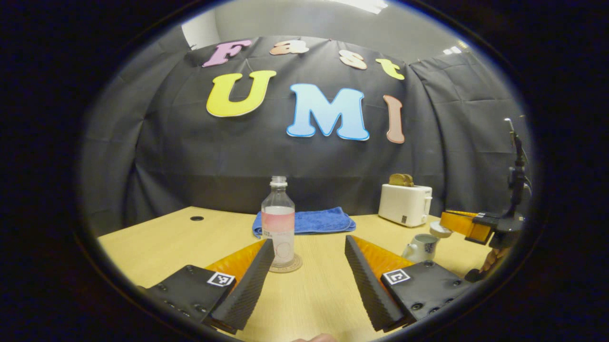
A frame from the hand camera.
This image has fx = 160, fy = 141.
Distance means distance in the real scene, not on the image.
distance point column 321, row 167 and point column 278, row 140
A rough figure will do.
23 centimeters

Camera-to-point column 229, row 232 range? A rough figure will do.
43 centimeters

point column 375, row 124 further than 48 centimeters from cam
yes

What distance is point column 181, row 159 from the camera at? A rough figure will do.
59 centimeters

